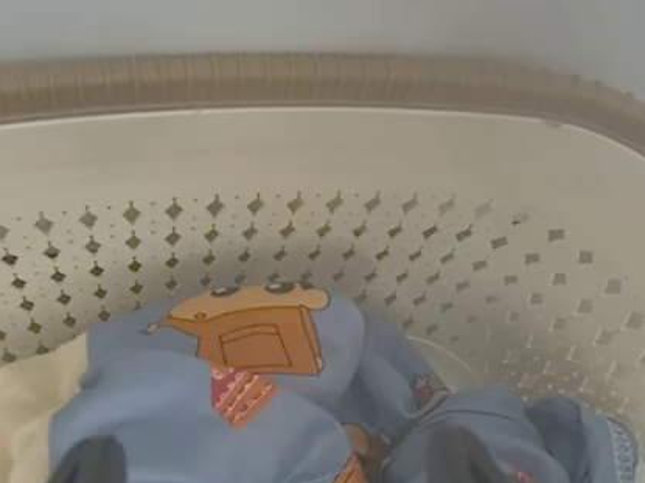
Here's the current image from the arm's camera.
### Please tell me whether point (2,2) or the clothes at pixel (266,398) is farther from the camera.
clothes at pixel (266,398)

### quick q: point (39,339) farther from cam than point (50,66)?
Yes.

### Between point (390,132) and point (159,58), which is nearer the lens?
point (159,58)

